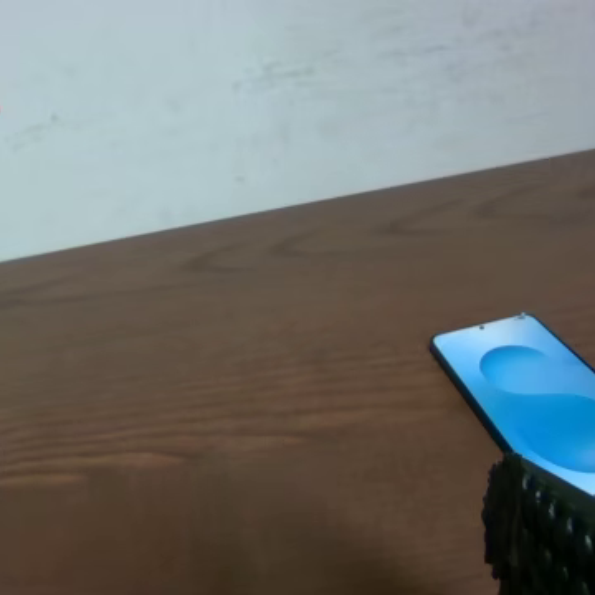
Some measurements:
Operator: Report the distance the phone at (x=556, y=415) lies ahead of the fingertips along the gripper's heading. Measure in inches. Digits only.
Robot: 6.4
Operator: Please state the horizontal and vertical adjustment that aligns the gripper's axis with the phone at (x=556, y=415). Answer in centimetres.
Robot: right: 17.6, then down: 11.4
